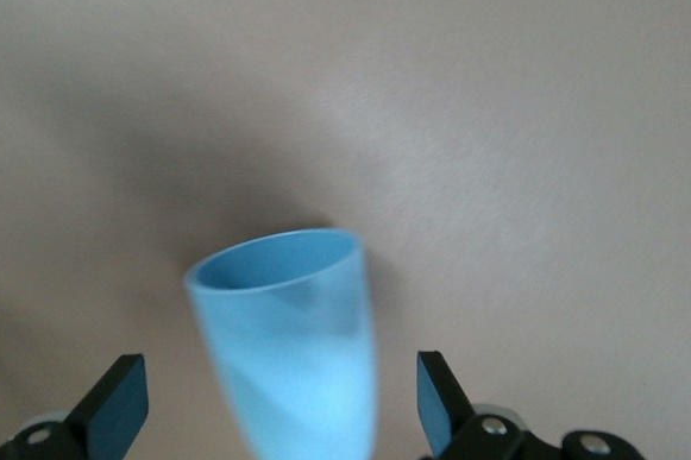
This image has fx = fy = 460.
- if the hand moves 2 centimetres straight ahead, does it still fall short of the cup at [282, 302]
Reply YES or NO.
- NO
